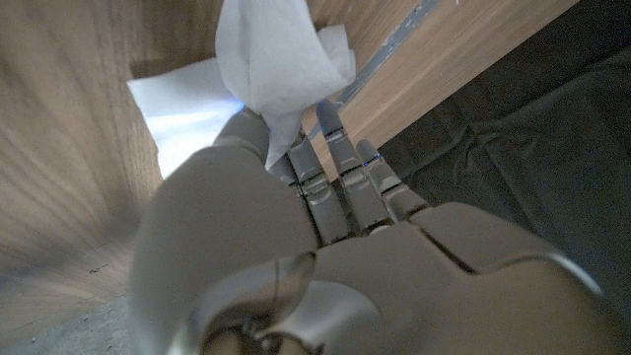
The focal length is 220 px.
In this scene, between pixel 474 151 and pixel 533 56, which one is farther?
pixel 474 151

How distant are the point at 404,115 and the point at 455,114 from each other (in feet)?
0.312

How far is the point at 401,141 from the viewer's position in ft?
1.417

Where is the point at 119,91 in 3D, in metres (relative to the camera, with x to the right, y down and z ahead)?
(-0.080, -0.036, 0.092)

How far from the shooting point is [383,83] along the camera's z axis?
0.203 m

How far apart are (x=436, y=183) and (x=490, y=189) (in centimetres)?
7.8

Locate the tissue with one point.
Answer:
[281, 54]

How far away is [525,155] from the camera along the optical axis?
307 millimetres

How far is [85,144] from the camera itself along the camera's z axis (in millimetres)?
108

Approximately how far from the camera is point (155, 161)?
14.7 centimetres

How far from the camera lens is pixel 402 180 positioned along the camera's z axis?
1.475 feet

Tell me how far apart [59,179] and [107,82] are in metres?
0.077

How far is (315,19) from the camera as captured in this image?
10.6cm

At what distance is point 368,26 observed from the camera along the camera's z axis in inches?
5.03

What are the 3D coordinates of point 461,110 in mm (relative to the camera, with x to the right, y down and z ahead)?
(241, -106, 350)

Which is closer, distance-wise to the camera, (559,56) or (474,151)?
(559,56)

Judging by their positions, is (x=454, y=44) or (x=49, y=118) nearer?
(x=49, y=118)

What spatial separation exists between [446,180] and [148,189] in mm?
426
